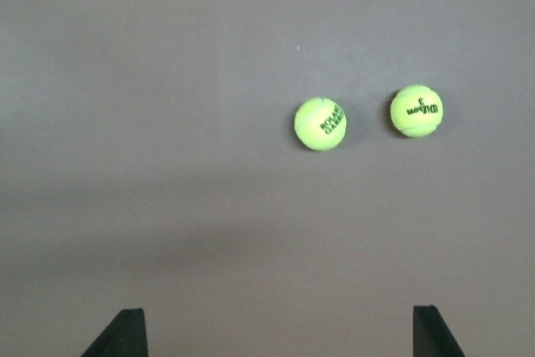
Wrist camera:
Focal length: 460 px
To correct an aim that landed on the Wilson ball at (417,110) when the inner ball at (319,123) was the target, which way in the image should it move, right or left?
Answer:
Left.
In the camera image, if the gripper moves a little to the right, is it moving away from or toward the Wilson ball at (417,110)?
Answer:
Toward.
